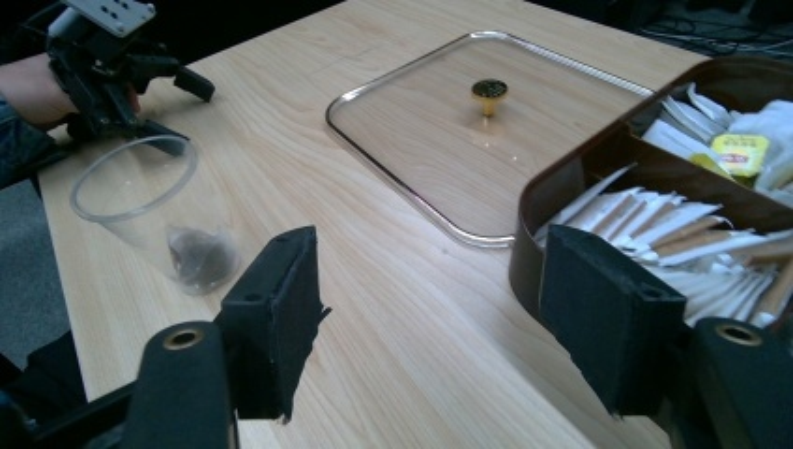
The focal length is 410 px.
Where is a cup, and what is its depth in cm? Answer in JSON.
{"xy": [167, 219], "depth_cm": 22.5}
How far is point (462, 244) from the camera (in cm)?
29.0
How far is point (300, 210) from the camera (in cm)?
32.9
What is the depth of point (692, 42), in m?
1.656
